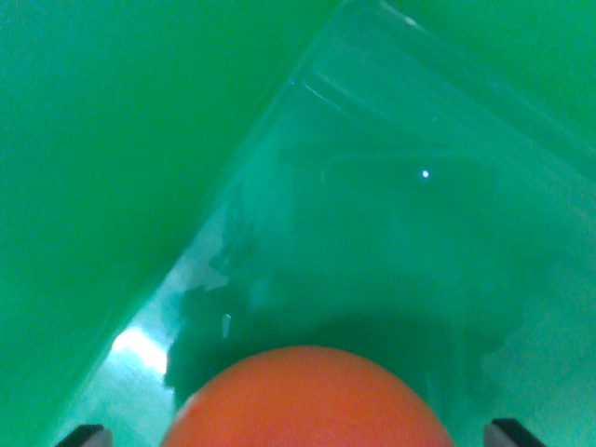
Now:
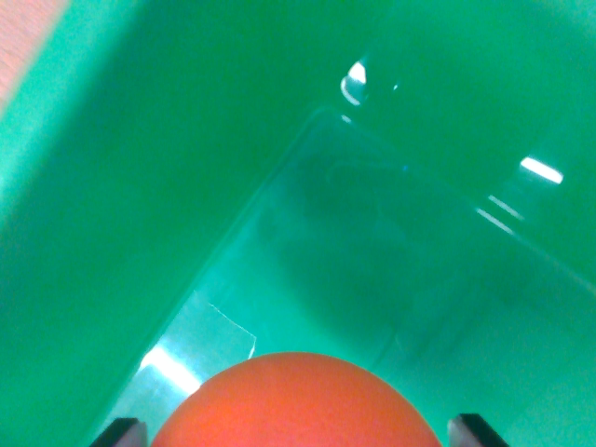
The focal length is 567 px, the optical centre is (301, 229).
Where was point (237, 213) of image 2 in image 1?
[228, 152]
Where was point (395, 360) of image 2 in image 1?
[459, 369]
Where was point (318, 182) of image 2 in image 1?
[349, 106]
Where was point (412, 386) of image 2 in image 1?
[484, 407]
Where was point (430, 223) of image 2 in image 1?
[515, 167]
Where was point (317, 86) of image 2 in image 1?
out of view
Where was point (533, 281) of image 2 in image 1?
out of view
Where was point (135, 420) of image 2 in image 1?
on the gripper
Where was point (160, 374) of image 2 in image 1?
[119, 388]
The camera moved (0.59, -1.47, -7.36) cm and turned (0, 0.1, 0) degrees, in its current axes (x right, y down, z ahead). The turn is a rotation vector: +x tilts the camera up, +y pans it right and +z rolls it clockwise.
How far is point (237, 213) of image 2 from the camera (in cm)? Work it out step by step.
Same point in image 1: (228, 152)
Lens distortion: small
Corrected for the turn = (228, 152) rotated by (0, -0.1, 0) degrees = (227, 152)
Shift in y = 152 - 213 = -61 px
Pixels from centre = 152 - 229 = -77 px
Depth = (focal length × move down - pixels from centre × move ahead) / shift = (567 × (-1.47) - (-77) × (-7.36)) / (-61) = (-833.49 - 566.72) / (-61) = -1400.21 / (-61) = 23.0 cm
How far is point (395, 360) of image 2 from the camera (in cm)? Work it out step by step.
Same point in image 1: (459, 369)
Lens distortion: small
Corrected for the turn = (459, 369) rotated by (0, -0.1, 0) degrees = (458, 369)
Shift in x = 458 - 395 = 63 px
Pixels from centre = 458 - 301 = 157 px
Depth = (focal length × move right - pixels from centre × move ahead) / shift = (567 × 0.59 - 157 × (-7.36)) / 63 = (334.53 - (-1155.52)) / 63 = 1490.05 / 63 = 23.7 cm
